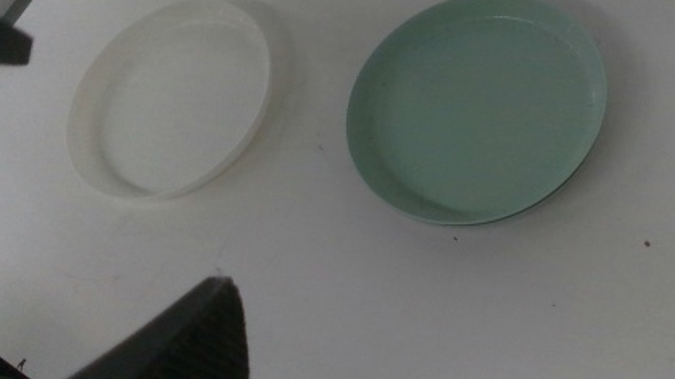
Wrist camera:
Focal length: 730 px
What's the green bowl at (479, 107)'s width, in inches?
~7.4 in.
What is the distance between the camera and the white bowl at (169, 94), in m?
~0.622 m.
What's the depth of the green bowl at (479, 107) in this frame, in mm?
~525 mm.
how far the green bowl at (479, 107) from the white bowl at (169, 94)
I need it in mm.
~275 mm.
